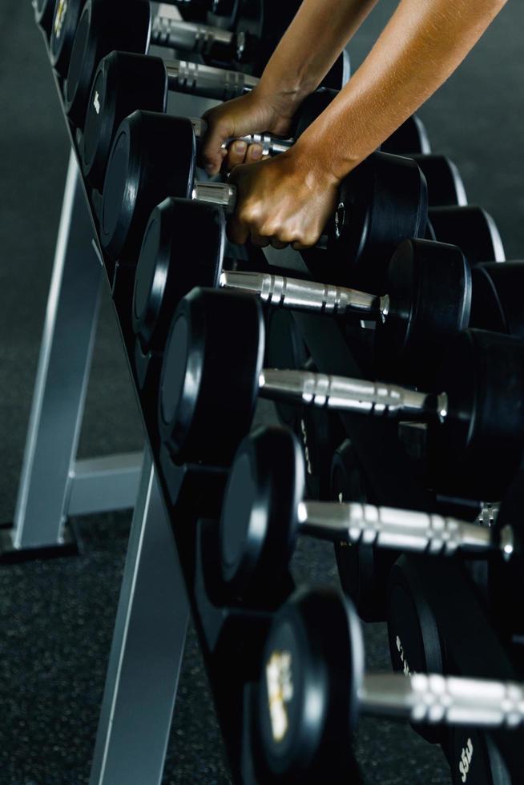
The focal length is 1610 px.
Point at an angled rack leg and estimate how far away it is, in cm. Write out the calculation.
Position in the image: (59, 376)
Edges: (37, 546), (72, 155)
Span in pixels = √((72 - 37)² + (546 - 155)²) = 393 px
Physical span ≈ 47.9 cm
Depth = focal length · physical span / span in pixels = 1610 · 47.9 / 393 = 196.2 cm
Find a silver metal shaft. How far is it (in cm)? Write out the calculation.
Position in the image: (399, 529)
Edges: (298, 516), (513, 545)
Span in pixels = √((513 - 298)² + (545 - 516)²) = 217 px
Physical span ≈ 14.3 cm
Depth = focal length · physical span / span in pixels = 1610 · 14.3 / 217 = 106.1 cm
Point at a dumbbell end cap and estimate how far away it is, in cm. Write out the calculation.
Position in the image: (260, 509)
Edges: (241, 592), (276, 427)
Span in pixels = √((276 - 241)² + (592 - 427)²) = 169 px
Physical span ≈ 10.8 cm
Depth = focal length · physical span / span in pixels = 1610 · 10.8 / 169 = 102.9 cm
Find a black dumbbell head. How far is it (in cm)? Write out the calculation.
Position in the image: (413, 633)
Edges: (399, 559), (434, 742)
Span in pixels = √((434 - 399)² + (742 - 559)²) = 186 px
Physical span ≈ 13.6 cm
Depth = focal length · physical span / span in pixels = 1610 · 13.6 / 186 = 117.7 cm
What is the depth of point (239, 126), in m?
1.551
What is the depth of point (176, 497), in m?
1.169
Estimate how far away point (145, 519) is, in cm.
137.7
